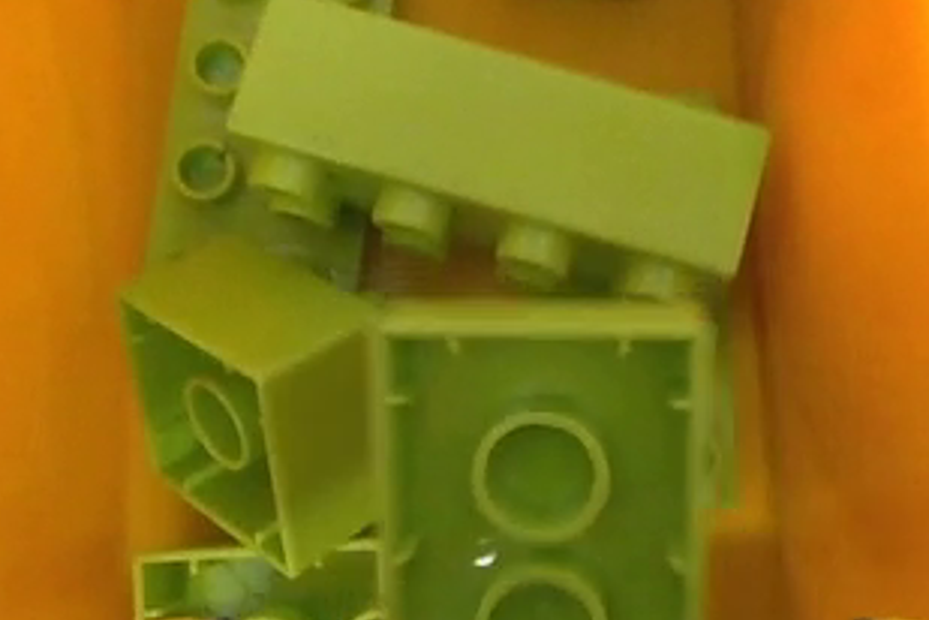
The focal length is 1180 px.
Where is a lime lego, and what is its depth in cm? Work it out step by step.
Pixel: (485, 155)
Edges: (242, 90), (742, 232)
Size in pixels = √((742 − 242)² + (232 − 90)²) = 520 px
Real size ≈ 6.2 cm
Distance = focal length × real size ÷ size in pixels = 1180 × 6.2 ÷ 520 = 14.1 cm
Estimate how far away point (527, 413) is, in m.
0.115
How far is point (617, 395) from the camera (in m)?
0.118
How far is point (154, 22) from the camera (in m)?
0.185
